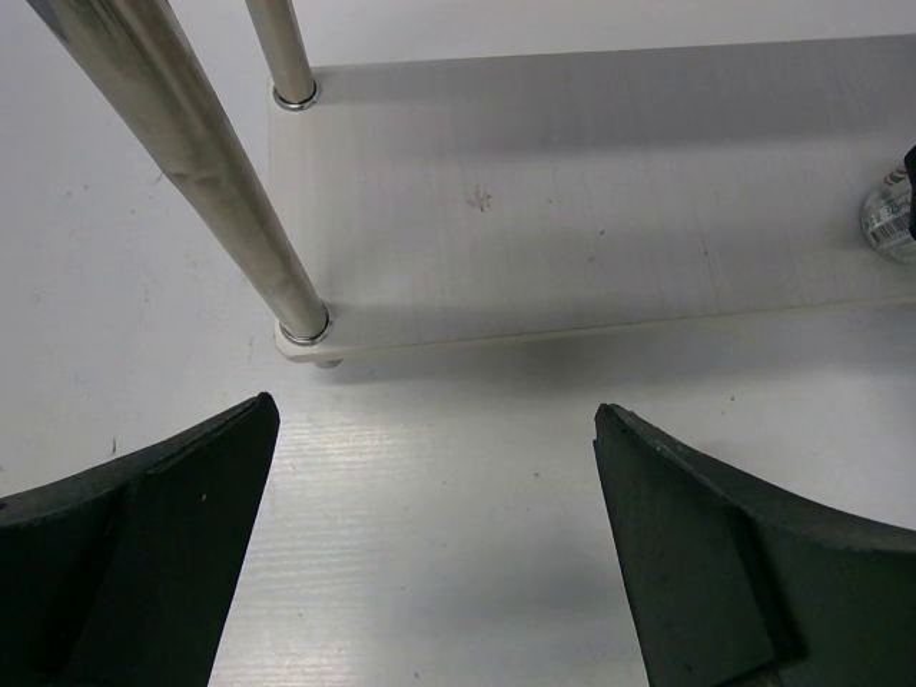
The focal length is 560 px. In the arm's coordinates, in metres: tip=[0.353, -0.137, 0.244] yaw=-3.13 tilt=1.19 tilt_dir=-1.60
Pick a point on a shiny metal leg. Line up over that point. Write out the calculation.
Shiny metal leg: at (275, 20)
Spot straight below the gripper: (420, 478)
Gap right in the image ≈ -0.086 m
Gap up in the image ≈ 0.228 m
Image right, in the arm's axes = (cos(yaw), sin(yaw)) = (cos(-3.13), sin(-3.13)) = (-1.000, -0.012)
Image up, in the arm's axes = (-sin(yaw), cos(yaw)) = (0.012, -1.000)
Move = gap right × image right + gap up × image up = -0.086 × (-1.000, -0.012) + 0.228 × (0.012, -1.000) = (0.089, -0.227) m
Target = tip + move = (0.353, -0.137) + (0.089, -0.227) = (0.442, -0.364) m
Length of the move = √(0.089² + (-0.227)²) = 0.244 m
Lined up before moving (within 0.02 m)? 0.244 ≥ 0.02, so no
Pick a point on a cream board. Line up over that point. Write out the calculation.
Cream board: at (501, 196)
Spot straight below the gripper: (420, 478)
Gap right in the image ≈ 0.045 m
Gap up in the image ≈ 0.167 m
Image right, in the arm's axes = (cos(yaw), sin(yaw)) = (cos(-3.13), sin(-3.13)) = (-1.000, -0.012)
Image up, in the arm's axes = (-sin(yaw), cos(yaw)) = (0.012, -1.000)
Move = gap right × image right + gap up × image up = 0.045 × (-1.000, -0.012) + 0.167 × (0.012, -1.000) = (-0.043, -0.168) m
Target = tip + move = (0.353, -0.137) + (-0.043, -0.168) = (0.310, -0.305) m
Length of the move = √((-0.043)² + (-0.168)²) = 0.173 m
Lined up before moving (within 0.02 m)? 0.173 ≥ 0.02, so no
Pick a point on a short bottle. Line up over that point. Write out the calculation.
Short bottle: at (889, 218)
Spot straight below the gripper: (420, 478)
Gap right in the image ≈ 0.281 m
Gap up in the image ≈ 0.151 m
Image right, in the arm's axes = (cos(yaw), sin(yaw)) = (cos(-3.13), sin(-3.13)) = (-1.000, -0.012)
Image up, in the arm's axes = (-sin(yaw), cos(yaw)) = (0.012, -1.000)
Move = gap right × image right + gap up × image up = 0.281 × (-1.000, -0.012) + 0.151 × (0.012, -1.000) = (-0.279, -0.154) m
Target = tip + move = (0.353, -0.137) + (-0.279, -0.154) = (0.074, -0.291) m
Length of the move = √((-0.279)² + (-0.154)²) = 0.319 m
Lined up before moving (within 0.02 m)? 0.319 ≥ 0.02, so no
